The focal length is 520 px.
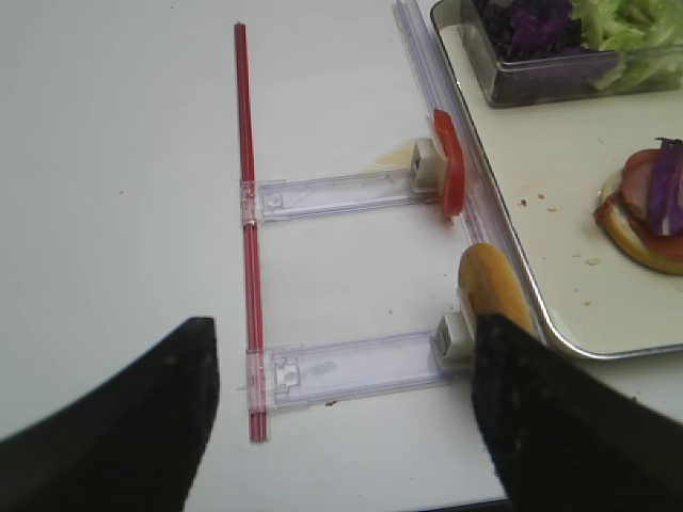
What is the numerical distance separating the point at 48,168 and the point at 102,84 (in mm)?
102

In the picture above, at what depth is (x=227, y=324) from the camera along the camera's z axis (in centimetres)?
35.4

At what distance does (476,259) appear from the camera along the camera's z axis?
28.8 centimetres

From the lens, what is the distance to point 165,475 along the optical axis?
89 mm

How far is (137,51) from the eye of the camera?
1.683 ft

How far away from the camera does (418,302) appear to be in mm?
359

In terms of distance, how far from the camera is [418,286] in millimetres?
366

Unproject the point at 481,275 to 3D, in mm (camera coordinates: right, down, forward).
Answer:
(75, 24, 281)

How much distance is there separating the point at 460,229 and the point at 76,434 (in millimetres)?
345

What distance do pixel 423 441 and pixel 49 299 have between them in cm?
26.9

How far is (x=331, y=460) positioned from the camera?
12.05 inches

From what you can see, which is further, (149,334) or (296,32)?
(296,32)

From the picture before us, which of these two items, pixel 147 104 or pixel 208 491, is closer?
pixel 208 491

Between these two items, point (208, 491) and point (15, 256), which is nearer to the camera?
point (208, 491)

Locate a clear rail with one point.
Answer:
(352, 362)

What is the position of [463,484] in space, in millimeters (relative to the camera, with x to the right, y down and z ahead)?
(68, 143, 297)

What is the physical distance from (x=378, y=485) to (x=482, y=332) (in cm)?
22.5

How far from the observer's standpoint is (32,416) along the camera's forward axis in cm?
32.4
